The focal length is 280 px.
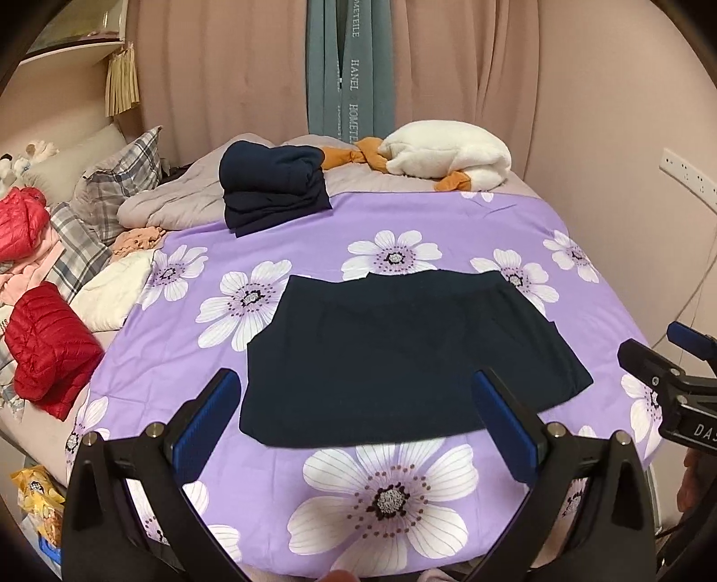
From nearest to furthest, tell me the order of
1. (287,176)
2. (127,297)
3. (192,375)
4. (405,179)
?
(192,375) < (127,297) < (287,176) < (405,179)

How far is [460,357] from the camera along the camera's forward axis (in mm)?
396

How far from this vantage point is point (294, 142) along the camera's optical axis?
1.185m

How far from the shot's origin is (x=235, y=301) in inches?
20.32

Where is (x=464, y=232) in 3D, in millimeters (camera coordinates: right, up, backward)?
(286, 167, -702)

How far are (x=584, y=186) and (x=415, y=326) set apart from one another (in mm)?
1177

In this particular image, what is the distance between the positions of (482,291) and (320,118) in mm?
1168

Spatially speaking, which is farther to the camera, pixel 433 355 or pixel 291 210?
pixel 291 210

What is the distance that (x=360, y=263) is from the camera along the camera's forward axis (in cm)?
60.4

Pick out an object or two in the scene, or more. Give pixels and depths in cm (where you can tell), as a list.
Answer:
- purple flowered bedspread (448,220): 74.1 cm
- dark navy garment (399,354): 40.7 cm
- wall (650,112)

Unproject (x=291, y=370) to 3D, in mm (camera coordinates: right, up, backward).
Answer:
(-98, -113, -384)

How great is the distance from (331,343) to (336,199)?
18.26 inches

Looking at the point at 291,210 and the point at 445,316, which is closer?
the point at 445,316

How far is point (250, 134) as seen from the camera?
1165 millimetres

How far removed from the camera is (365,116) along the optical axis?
118.2 cm

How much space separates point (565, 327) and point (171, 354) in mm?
755

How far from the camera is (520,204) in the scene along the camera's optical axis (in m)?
0.758

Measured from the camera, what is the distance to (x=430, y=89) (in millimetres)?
1069
